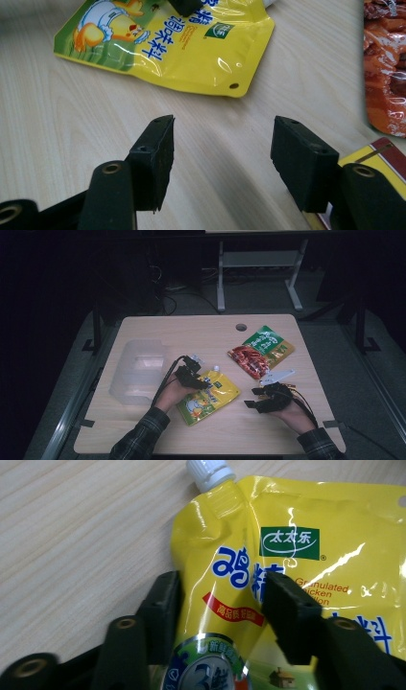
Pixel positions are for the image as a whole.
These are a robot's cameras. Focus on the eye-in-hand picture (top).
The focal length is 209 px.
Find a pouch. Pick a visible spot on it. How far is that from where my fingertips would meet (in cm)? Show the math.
Where the fingertips would meet: at (219, 127), depth ≈ 11.2 cm
Pouch: at (182, 43), depth ≈ 18.6 cm
Forward = object depth - fingertip depth = 18.6 - 11.2 = 7.4 cm
Right of the fingertips ≈ -2.7 cm
Down from the fingertips ≈ -7.0 cm
Distance = sqrt(forward^2 + right^2 + down^2) = sqrt(7.4^2 + (-2.7)^2 + (-7.0)^2) = 10.5 cm
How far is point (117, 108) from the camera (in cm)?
17.6
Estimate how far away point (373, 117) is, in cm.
14.1
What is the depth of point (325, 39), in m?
0.184
